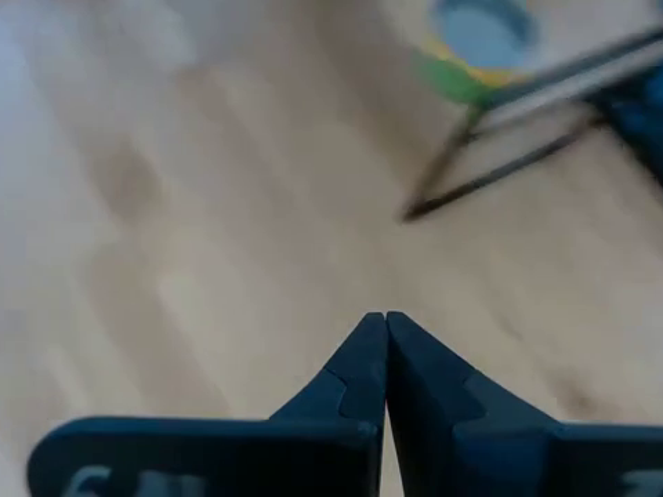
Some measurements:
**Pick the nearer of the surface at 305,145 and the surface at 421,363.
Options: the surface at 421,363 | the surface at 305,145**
the surface at 421,363

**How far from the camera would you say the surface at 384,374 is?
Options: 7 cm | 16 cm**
7 cm

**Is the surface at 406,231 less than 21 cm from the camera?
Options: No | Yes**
No

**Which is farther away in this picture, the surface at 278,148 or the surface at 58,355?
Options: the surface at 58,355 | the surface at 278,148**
the surface at 278,148

